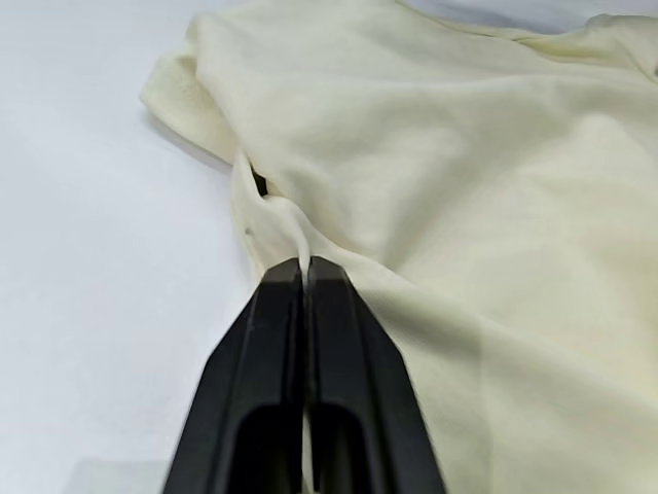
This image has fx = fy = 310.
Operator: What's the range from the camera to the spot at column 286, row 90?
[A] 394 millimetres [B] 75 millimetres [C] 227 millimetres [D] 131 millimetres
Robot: [D] 131 millimetres
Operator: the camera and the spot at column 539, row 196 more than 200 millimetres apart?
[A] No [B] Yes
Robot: [A] No
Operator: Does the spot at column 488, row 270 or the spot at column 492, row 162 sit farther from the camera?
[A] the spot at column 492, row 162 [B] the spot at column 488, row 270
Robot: [A] the spot at column 492, row 162
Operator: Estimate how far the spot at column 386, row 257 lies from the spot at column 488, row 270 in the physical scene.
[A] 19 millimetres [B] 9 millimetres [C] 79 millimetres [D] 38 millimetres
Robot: [D] 38 millimetres
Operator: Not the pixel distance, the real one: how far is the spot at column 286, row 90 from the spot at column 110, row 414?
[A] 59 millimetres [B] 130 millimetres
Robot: [B] 130 millimetres
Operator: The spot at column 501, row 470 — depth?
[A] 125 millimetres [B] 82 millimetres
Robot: [B] 82 millimetres
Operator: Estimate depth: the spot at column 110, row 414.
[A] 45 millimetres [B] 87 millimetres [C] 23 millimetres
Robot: [B] 87 millimetres
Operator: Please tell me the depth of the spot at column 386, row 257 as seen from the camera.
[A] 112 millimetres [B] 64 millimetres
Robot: [A] 112 millimetres
